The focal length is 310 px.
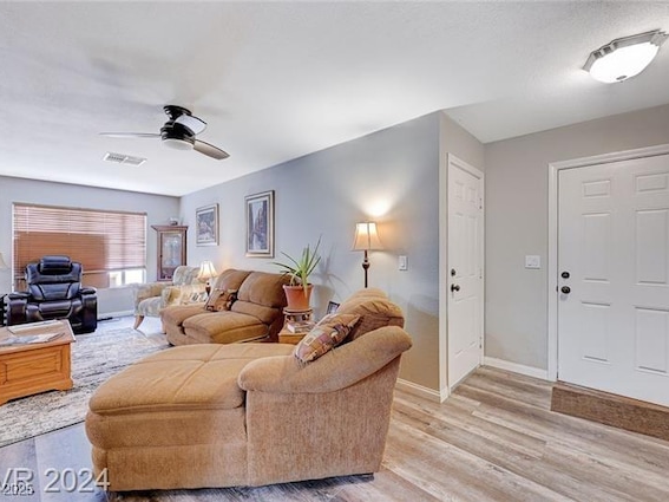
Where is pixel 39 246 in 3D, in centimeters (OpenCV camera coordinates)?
(-468, -8, 515)

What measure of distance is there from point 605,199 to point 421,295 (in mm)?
1777

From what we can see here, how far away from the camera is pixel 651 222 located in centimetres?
238

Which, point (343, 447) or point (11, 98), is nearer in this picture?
point (343, 447)

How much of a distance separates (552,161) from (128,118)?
12.5 ft

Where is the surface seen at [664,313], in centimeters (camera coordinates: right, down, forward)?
(256, 48, 233)

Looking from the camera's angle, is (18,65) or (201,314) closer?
(18,65)

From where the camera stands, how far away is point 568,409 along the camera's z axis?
2.33 meters

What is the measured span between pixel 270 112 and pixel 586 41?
84.0 inches

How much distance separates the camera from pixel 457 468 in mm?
1736

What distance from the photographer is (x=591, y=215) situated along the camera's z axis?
2.65 meters

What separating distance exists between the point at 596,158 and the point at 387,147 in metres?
1.79

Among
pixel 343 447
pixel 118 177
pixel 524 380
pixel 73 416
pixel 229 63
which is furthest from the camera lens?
pixel 118 177

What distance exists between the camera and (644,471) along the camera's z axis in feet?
5.48

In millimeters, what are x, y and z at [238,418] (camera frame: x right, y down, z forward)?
(-474, 836, 1579)

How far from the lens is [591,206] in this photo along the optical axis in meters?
2.65

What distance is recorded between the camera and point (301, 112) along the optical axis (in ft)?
8.52

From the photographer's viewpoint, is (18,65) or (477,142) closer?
(18,65)

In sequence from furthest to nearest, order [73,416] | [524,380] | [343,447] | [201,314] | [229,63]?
[201,314]
[524,380]
[73,416]
[229,63]
[343,447]

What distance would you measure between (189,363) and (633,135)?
375 centimetres

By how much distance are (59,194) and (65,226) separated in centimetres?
52

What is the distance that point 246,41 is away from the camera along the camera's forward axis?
68.0 inches

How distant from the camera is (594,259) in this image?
264 centimetres
